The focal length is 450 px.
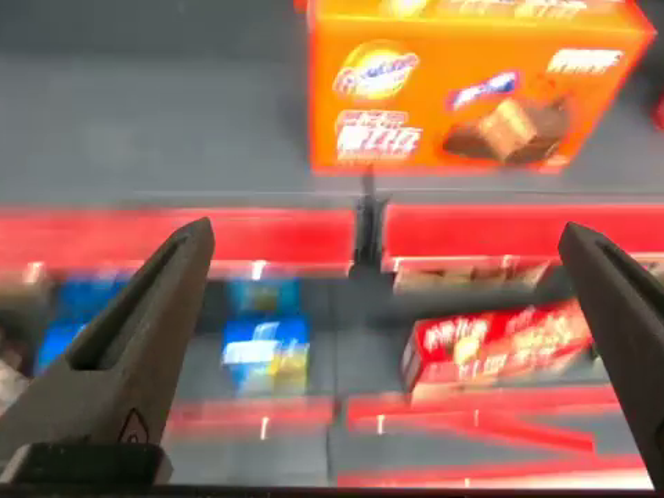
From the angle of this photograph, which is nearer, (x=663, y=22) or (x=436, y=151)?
(x=436, y=151)

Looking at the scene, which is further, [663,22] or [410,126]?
[663,22]

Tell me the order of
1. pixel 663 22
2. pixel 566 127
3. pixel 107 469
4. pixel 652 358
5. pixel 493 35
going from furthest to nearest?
pixel 663 22 > pixel 566 127 > pixel 493 35 > pixel 652 358 > pixel 107 469

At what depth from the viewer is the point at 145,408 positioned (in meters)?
0.087

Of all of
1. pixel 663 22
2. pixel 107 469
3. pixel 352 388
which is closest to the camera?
pixel 107 469

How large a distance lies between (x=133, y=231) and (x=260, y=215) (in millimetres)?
77

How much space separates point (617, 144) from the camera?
12.72 inches

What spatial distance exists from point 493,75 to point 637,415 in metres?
0.212

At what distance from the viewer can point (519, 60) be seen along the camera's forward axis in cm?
24.3

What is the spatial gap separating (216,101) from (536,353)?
0.448 metres

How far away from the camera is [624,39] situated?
22.9 cm

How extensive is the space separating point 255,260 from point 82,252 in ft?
0.342

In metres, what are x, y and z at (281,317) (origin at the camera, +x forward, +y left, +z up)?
(0.516, 0.055, -0.077)

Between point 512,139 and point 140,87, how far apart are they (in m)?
0.268

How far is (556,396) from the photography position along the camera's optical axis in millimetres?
597

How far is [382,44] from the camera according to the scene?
24.0 cm

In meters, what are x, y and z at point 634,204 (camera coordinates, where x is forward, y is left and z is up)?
(0.296, -0.206, 0.030)

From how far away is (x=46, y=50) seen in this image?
14.10 inches

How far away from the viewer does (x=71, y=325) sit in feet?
1.647

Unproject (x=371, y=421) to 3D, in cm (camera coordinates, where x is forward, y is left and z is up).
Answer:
(61.0, -5.4, -23.3)

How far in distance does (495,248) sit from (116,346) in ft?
0.922

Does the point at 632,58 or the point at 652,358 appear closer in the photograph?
the point at 652,358

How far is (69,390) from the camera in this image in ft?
0.249
